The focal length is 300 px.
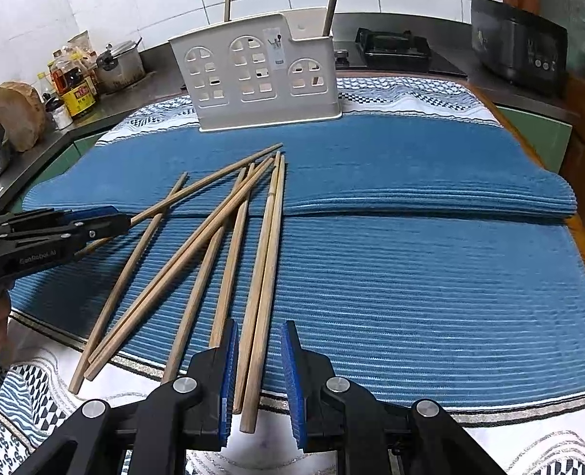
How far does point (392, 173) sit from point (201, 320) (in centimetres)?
19.9

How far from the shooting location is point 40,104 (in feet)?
2.210

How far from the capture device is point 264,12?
0.888m

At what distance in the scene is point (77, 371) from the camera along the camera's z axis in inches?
6.05

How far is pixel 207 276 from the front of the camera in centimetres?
20.2

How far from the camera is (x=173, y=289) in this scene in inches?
8.06

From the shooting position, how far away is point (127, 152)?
15.25 inches

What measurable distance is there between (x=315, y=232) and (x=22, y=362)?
280mm

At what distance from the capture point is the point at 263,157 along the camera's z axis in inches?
11.79

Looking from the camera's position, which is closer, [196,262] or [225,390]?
[225,390]

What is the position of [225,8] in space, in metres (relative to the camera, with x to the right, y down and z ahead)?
(-0.074, -0.300, 0.296)

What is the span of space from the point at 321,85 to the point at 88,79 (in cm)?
102.7

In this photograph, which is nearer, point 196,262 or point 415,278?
point 415,278

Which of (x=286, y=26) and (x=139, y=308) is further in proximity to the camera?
(x=286, y=26)

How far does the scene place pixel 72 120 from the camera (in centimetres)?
81.7

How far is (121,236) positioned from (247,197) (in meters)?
0.132

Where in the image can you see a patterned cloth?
(499, 448)

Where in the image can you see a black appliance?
(516,46)

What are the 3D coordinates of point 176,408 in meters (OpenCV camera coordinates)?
(-0.029, 0.044, 0.063)
